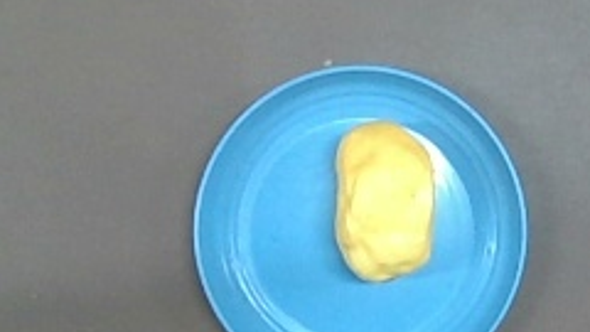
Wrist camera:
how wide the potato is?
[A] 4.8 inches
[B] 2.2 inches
B
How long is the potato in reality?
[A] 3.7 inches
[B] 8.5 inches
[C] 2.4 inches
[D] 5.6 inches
A
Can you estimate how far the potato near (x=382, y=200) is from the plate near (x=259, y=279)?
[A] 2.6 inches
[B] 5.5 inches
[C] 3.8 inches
C
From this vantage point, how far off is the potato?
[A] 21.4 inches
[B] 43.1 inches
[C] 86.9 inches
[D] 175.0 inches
A
